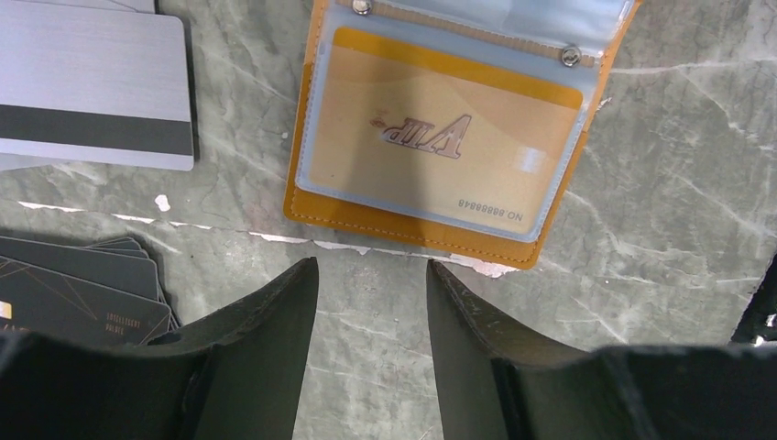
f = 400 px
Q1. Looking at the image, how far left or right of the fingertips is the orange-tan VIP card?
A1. right: 2.4 centimeters

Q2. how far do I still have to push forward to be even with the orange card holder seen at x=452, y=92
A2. 3.7 centimeters

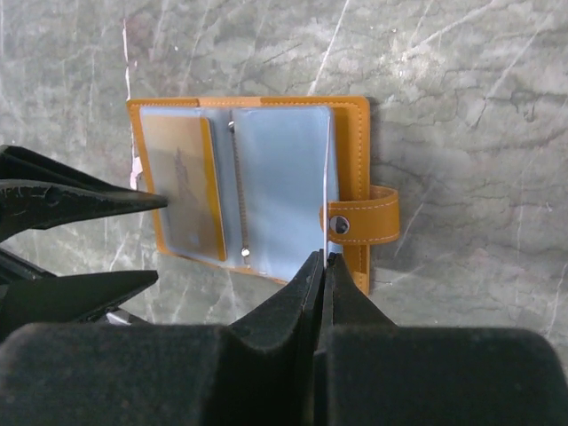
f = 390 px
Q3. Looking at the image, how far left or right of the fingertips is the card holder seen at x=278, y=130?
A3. left: 2.6 centimeters

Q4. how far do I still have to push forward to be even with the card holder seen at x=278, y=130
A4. 7.0 centimeters

